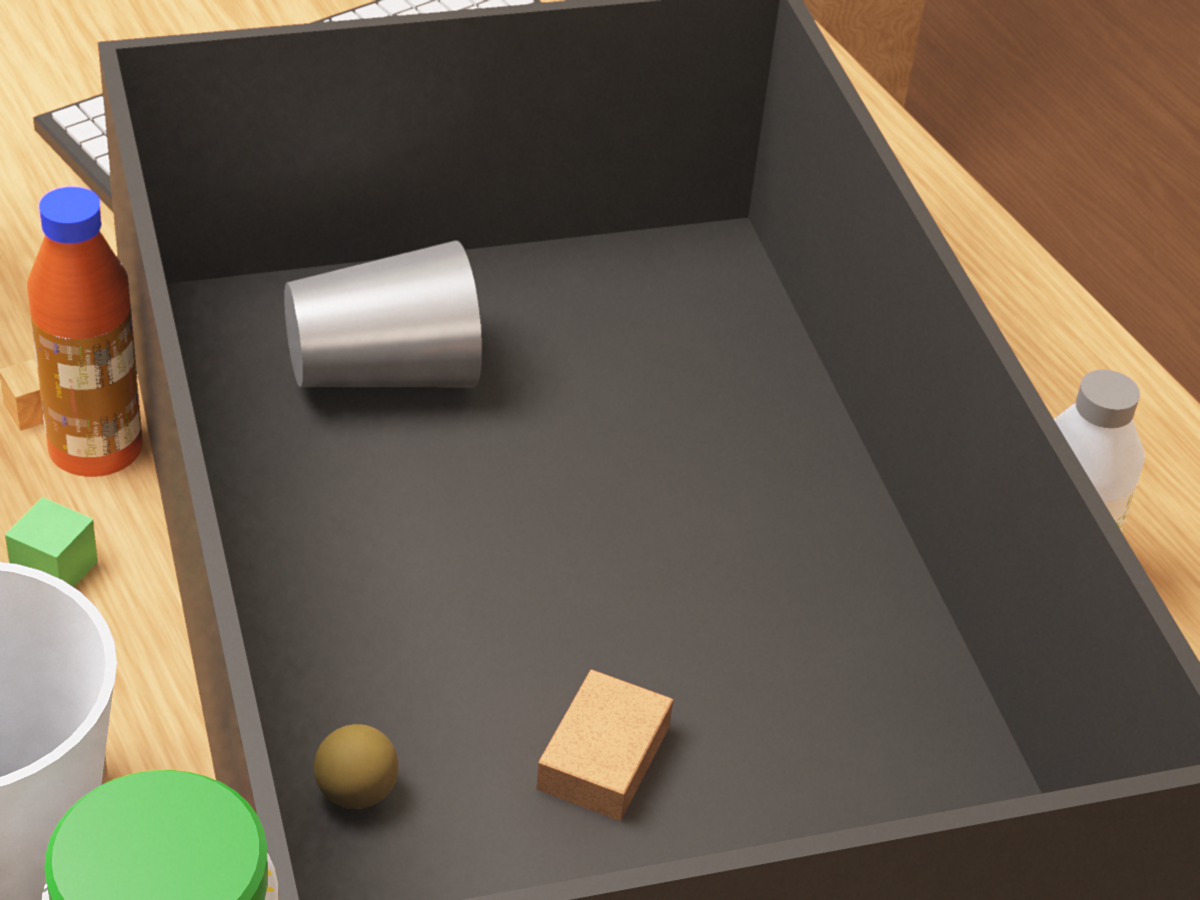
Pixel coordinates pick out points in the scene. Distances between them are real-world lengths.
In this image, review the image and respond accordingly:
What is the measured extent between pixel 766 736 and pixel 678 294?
344 mm

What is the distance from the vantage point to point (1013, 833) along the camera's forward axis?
0.918 m

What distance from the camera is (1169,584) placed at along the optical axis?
4.102ft

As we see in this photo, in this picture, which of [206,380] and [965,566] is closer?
[965,566]

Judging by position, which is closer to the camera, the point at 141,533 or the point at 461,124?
the point at 141,533

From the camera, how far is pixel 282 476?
1.258m

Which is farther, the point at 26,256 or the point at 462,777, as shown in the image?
the point at 26,256

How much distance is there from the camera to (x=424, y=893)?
1.065m

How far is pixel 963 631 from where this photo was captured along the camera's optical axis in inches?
47.40

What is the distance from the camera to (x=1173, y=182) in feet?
9.172

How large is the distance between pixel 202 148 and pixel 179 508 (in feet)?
0.952

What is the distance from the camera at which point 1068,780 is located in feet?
3.615

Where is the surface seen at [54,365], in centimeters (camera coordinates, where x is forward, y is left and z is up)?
(119.9, 28.4, 4.4)

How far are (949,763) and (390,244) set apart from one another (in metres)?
0.480

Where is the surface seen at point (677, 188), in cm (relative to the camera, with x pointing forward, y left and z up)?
(142.4, -4.8, 16.1)

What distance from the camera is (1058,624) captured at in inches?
42.90

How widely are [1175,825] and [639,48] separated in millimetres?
594
